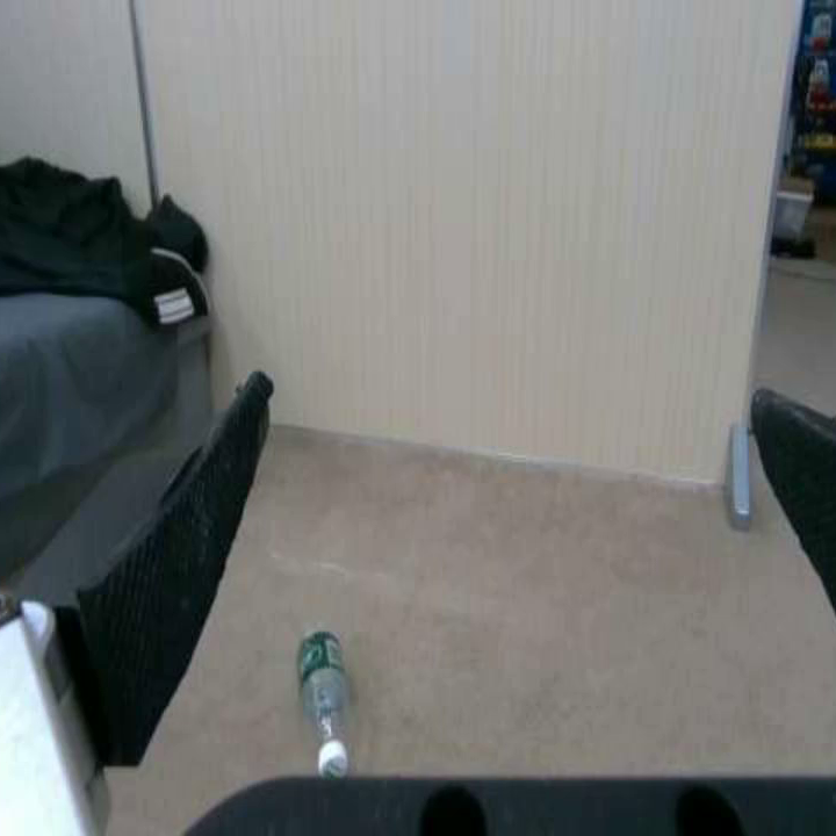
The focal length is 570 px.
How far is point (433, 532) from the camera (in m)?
1.043
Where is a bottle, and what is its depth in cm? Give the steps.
Location: (324, 694)
Edges: (303, 706), (348, 701)
Size in pixels = √((348 - 303)² + (706 - 701)²) = 45 px
Physical size ≈ 5.3 cm
Depth = focal length × physical size / size in pixels = 570 × 5.3 / 45 = 67.1 cm
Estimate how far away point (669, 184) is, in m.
1.072
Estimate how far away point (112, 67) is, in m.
1.252
